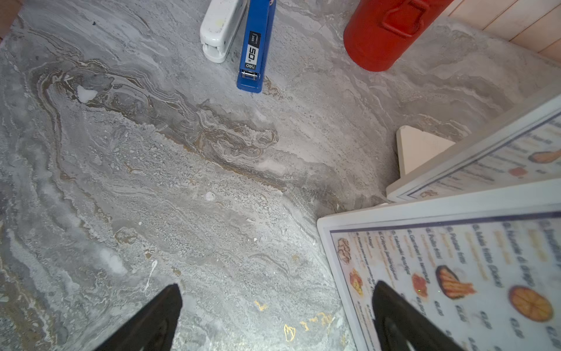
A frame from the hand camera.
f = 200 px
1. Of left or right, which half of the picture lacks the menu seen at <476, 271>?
left
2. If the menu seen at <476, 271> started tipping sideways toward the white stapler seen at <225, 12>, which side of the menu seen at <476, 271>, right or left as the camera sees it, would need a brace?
left
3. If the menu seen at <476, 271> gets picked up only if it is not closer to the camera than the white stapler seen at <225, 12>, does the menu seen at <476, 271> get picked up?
no
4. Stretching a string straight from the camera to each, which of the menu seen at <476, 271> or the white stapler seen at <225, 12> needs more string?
the white stapler
